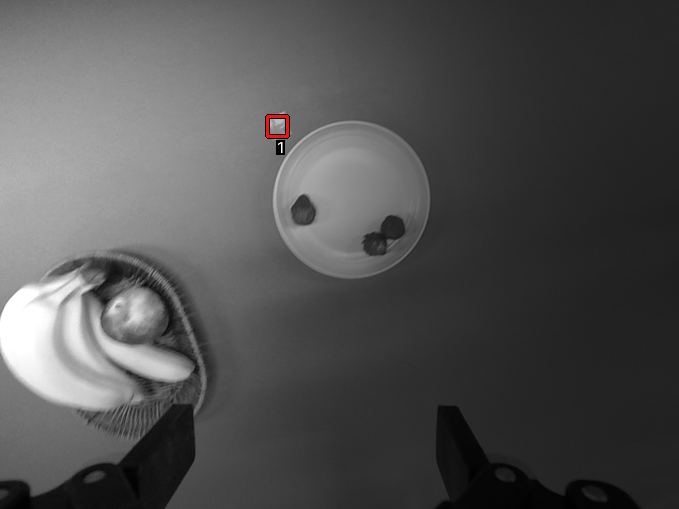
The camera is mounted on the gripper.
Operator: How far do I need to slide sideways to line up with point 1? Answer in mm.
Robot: left by 73mm
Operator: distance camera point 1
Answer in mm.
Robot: 521mm
